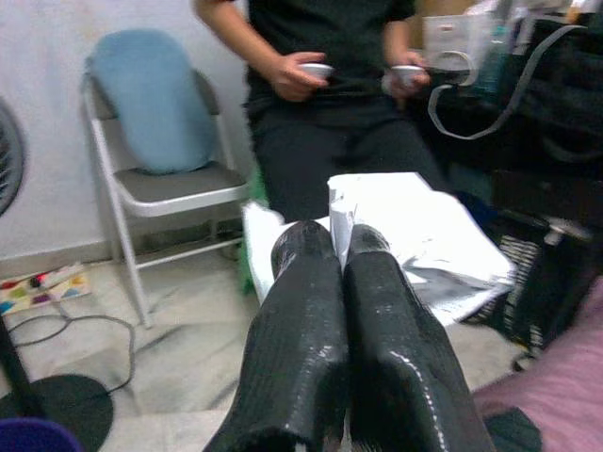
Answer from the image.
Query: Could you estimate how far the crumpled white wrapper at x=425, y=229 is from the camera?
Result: 118 mm
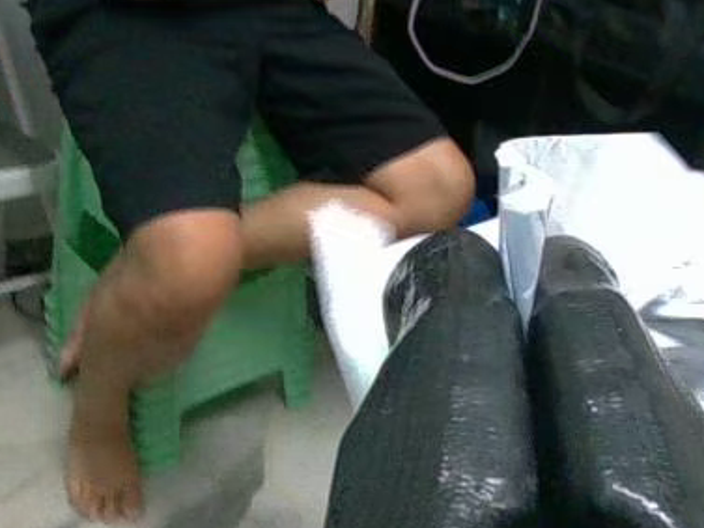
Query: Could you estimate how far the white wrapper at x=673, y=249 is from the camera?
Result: 117 mm
